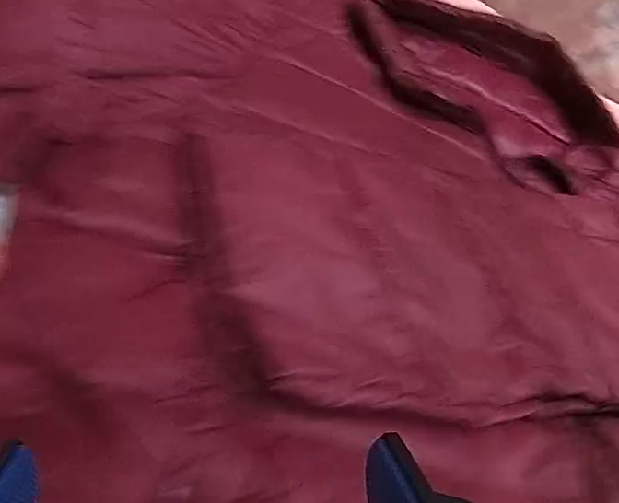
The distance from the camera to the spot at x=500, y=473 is 192 mm.
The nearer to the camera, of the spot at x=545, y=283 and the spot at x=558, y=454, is the spot at x=558, y=454.
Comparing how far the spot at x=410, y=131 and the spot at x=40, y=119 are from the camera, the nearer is the spot at x=40, y=119.
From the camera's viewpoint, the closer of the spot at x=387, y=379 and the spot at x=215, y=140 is the spot at x=387, y=379.
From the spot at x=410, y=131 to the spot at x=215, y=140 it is 136 mm.
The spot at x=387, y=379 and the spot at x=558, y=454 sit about 86 mm from each other.
